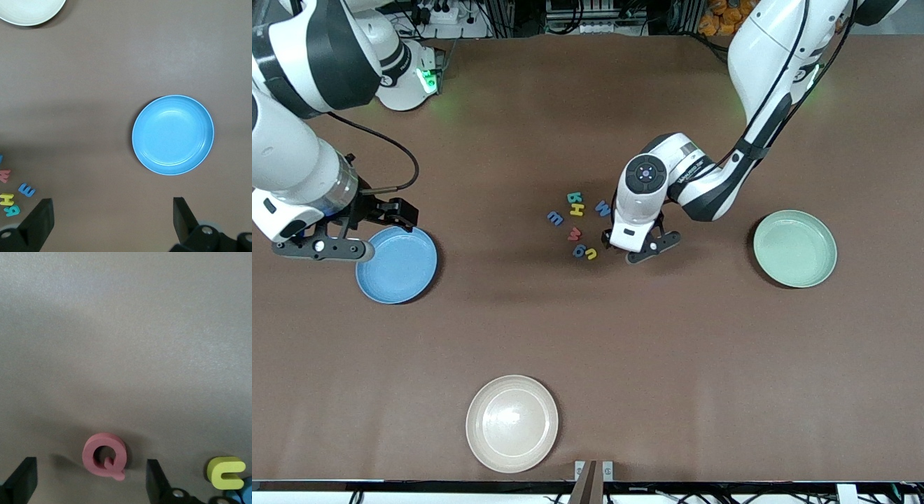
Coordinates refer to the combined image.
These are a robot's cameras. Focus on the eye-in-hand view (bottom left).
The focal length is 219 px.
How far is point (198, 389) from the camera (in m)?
0.152
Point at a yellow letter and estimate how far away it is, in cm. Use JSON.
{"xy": [225, 471], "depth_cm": 15.7}
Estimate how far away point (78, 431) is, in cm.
16.1
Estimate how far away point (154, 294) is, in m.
0.140
